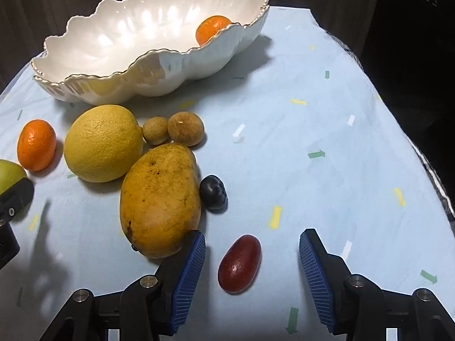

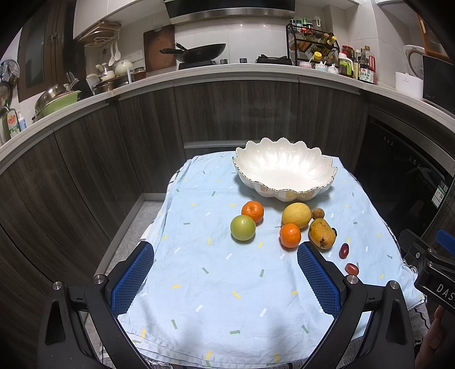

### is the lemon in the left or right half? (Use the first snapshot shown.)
Left.

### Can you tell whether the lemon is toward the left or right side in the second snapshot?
Right.

